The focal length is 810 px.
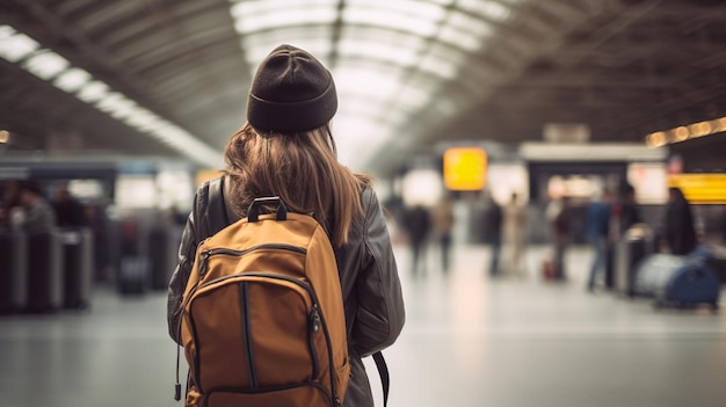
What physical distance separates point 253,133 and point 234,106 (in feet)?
146

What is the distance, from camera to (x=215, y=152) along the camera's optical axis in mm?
69812

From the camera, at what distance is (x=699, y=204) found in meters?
12.7

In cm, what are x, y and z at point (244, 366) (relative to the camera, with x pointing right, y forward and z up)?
(-25, 173, -35)

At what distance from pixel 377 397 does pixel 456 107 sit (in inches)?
1417

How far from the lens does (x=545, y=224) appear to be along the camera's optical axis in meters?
30.3

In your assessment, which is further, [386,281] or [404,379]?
[404,379]

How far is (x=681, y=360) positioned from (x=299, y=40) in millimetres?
27705

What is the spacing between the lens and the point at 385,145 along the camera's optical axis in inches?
2694

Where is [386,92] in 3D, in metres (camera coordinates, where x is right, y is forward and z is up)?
(1.31, 44.28, 6.12)

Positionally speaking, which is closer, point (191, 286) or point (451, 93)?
point (191, 286)

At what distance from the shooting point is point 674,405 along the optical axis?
4.98 metres

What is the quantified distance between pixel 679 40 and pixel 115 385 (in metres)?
22.9

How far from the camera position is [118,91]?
101 feet

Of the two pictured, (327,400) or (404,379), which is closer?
(327,400)

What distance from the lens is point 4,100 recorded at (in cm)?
1068

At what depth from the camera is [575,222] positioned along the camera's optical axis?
97.3ft

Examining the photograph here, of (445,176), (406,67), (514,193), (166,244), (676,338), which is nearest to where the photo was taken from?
(676,338)

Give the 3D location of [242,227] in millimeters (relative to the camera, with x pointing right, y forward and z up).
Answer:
(-276, 1854, -56)

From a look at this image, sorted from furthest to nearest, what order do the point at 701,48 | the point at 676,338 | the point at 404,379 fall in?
the point at 701,48 > the point at 676,338 > the point at 404,379

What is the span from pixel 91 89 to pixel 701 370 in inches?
1093

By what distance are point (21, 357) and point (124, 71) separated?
22.7m

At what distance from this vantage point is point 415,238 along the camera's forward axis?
17.2 m
